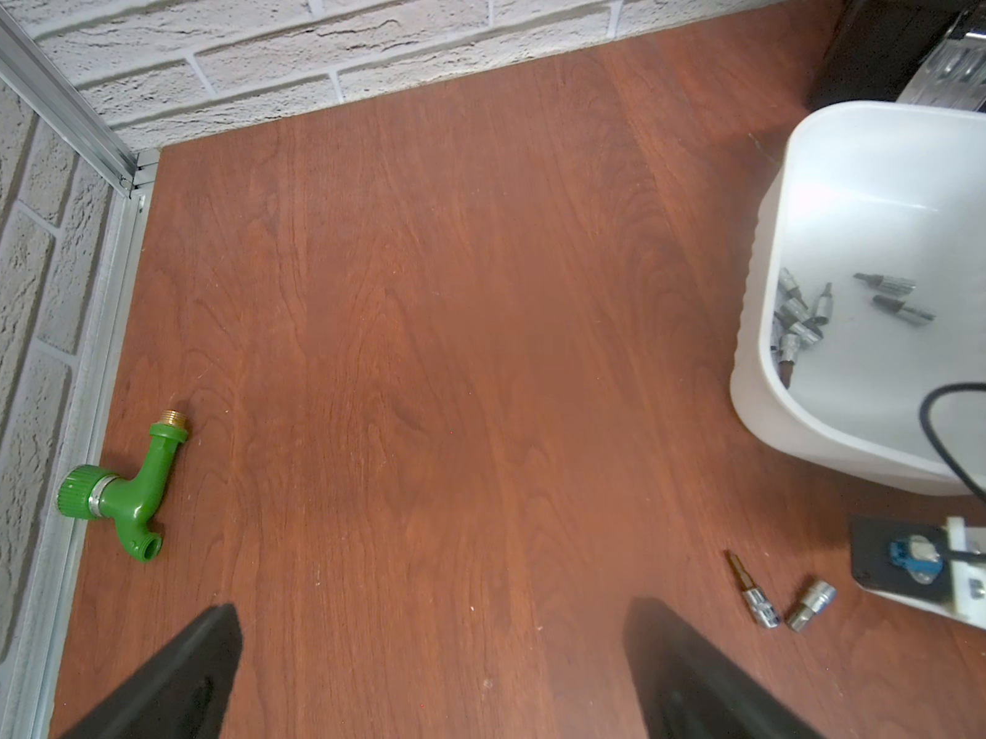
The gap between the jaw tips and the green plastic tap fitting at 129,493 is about 33 cm.
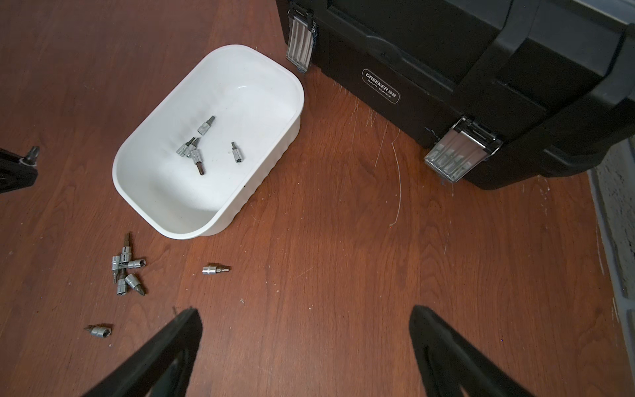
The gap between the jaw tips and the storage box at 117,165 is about 31 cm.
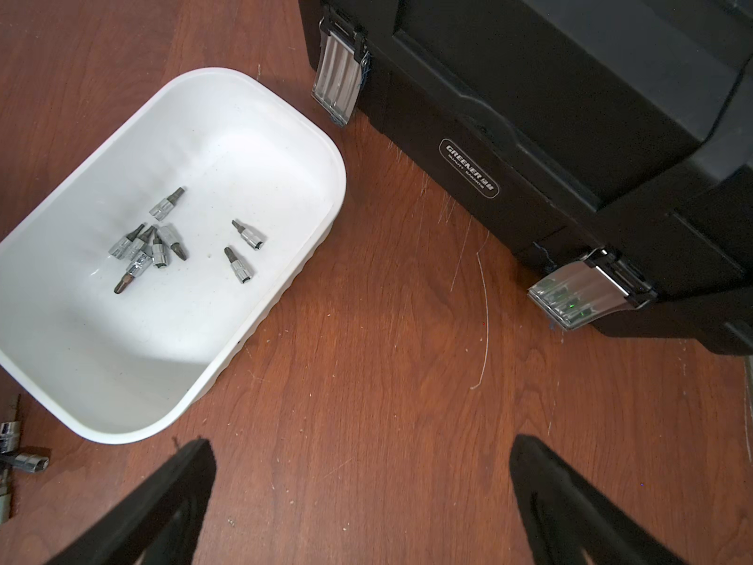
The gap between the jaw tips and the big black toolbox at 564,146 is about 19 cm.
